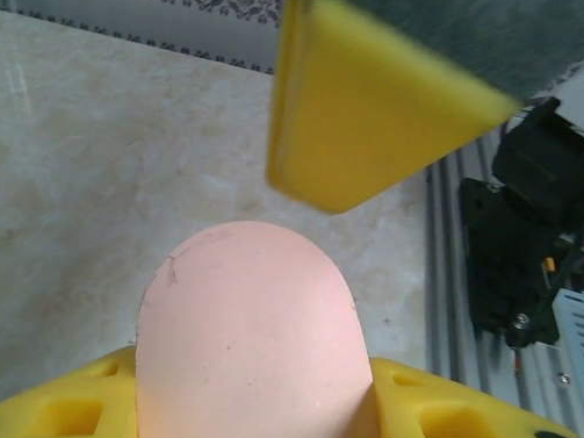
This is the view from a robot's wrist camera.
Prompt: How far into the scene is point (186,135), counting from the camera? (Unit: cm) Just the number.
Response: 51.3

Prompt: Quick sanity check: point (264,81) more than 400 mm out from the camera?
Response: Yes

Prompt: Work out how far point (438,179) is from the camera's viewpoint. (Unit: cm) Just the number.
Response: 53.8

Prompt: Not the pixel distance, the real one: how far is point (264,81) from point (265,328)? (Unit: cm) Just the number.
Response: 59.0

